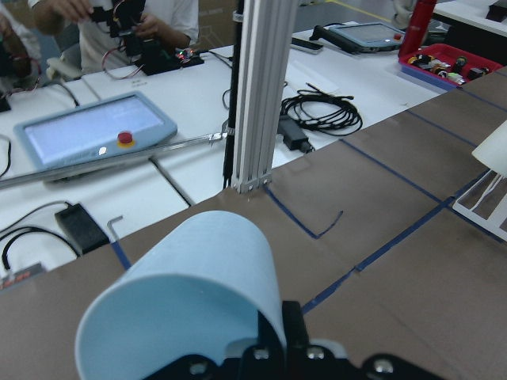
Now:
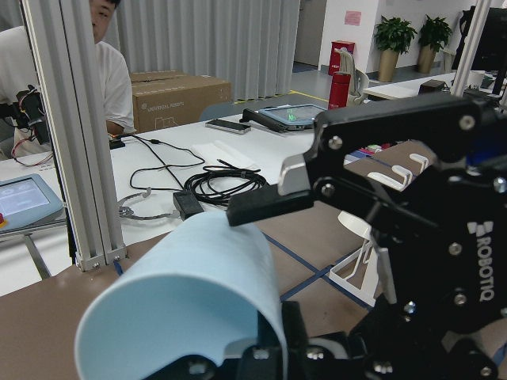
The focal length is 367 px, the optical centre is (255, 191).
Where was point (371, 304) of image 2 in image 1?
[497, 234]
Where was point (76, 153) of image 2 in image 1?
[260, 86]
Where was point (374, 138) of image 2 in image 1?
moved
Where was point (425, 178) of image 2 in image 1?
moved
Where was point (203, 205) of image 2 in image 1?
[303, 131]
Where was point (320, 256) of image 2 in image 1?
[440, 188]
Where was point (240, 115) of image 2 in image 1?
[309, 32]
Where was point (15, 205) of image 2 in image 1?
[133, 124]
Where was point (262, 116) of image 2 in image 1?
[335, 35]
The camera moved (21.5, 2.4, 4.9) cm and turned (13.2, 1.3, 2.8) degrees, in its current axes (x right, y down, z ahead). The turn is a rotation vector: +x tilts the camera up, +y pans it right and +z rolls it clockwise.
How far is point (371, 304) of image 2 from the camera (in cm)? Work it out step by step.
Match in image 1: (497, 234)
Lens distortion: small
With the camera's turn undone = (497, 234) rotated by (-13.2, -1.3, -2.8) degrees = (501, 310)
Disparity in x = 501 - 371 = 130 px
Pixels from centre = 501 - 255 = 246 px
Depth = (focal length × move right - pixels from centre × move ahead) / disparity = (367 × 21.5 - 246 × 4.9) / 130 = (7890.5 - 1205.4) / 130 = 6685.1 / 130 = 51.4 cm
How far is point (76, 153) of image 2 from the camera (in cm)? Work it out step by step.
Match in image 1: (260, 86)
Lens distortion: small
With the camera's turn undone = (260, 86) rotated by (-13.2, -1.3, -2.8) degrees = (249, 173)
Disparity in x = 249 - 76 = 173 px
Pixels from centre = 249 - 255 = -6 px
Depth = (focal length × move right - pixels from centre × move ahead) / disparity = (367 × 21.5 - (-6) × 4.9) / 173 = (7890.5 - (-29.4)) / 173 = 7919.9 / 173 = 45.8 cm
